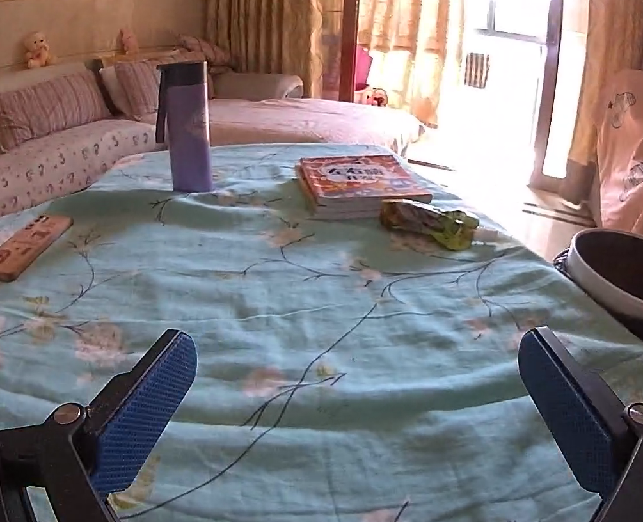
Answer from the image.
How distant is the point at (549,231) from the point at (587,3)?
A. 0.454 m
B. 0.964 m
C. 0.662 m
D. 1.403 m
D. 1.403 m

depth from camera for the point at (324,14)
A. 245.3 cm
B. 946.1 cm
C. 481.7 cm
A. 245.3 cm

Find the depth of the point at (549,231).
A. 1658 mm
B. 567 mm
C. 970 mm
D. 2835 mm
A. 1658 mm

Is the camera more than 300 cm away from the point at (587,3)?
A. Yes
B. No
B. No

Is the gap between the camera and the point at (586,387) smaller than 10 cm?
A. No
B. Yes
B. Yes

